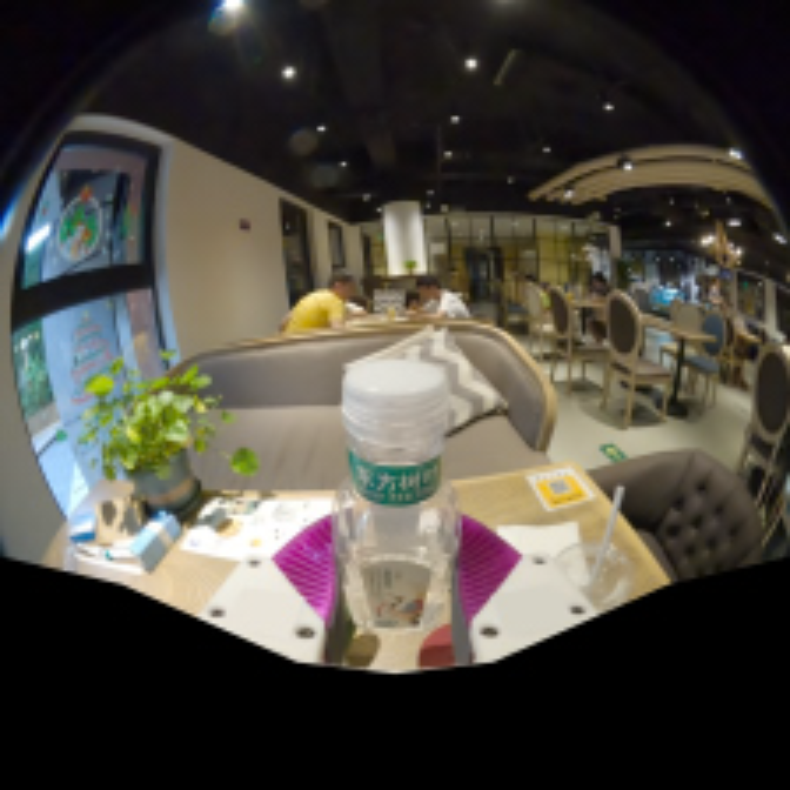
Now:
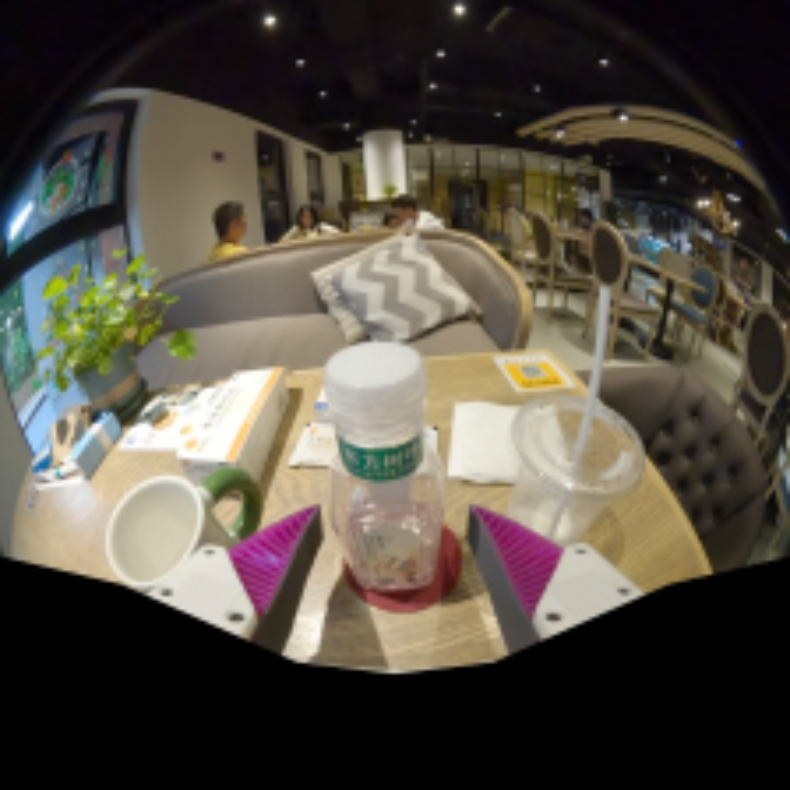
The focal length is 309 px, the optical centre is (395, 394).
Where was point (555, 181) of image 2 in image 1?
[566, 243]
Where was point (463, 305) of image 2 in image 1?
[491, 400]
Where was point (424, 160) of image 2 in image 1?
[442, 231]
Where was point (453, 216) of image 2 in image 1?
[470, 289]
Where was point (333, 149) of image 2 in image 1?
[354, 220]
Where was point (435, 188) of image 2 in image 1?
[452, 259]
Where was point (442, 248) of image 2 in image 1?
[469, 341]
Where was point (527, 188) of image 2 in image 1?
[541, 254]
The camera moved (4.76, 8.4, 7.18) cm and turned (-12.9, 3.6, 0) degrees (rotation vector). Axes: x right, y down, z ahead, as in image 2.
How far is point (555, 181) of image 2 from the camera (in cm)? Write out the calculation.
In image 1: (566, 243)
Lens distortion: too large to triangulate
Depth ≈ 433.3 cm
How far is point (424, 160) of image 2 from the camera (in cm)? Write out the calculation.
In image 1: (442, 231)
Lens distortion: too large to triangulate
Depth ≈ 449.9 cm
